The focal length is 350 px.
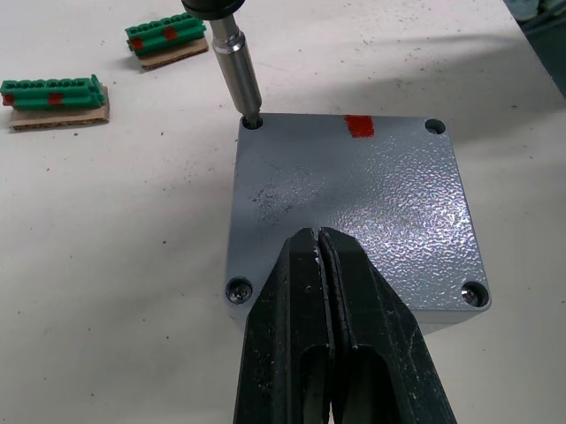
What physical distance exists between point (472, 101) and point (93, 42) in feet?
0.820

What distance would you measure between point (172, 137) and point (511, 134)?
0.193m

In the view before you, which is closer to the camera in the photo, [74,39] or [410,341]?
[410,341]

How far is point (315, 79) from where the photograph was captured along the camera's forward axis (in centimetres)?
21.6

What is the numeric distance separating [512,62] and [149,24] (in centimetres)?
23.7

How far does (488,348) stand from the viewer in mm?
139

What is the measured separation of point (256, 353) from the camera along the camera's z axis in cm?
6.0

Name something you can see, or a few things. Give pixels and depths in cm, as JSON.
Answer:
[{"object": "grey lid", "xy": [355, 213], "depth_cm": 10.8}]

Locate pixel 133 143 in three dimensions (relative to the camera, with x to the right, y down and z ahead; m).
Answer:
(-0.082, -0.038, 0.188)

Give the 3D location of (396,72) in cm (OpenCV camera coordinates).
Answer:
(7.3, -9.0, 22.1)

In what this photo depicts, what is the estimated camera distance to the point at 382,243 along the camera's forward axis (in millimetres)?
103

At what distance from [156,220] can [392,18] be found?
0.220m

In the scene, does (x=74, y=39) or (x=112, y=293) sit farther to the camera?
(x=74, y=39)

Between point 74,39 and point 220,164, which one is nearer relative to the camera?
point 220,164

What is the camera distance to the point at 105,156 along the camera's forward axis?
183 millimetres

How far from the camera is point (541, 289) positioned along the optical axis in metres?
0.152

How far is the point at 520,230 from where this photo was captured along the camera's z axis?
0.547ft

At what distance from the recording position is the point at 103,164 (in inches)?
7.12
